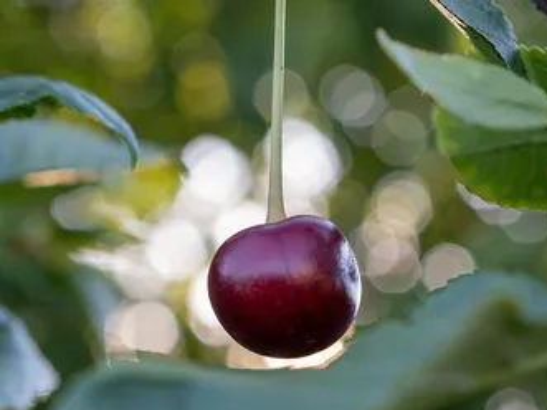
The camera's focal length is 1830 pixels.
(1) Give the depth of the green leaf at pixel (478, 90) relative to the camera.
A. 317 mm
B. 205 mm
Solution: B
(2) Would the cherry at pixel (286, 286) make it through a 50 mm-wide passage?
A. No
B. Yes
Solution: B
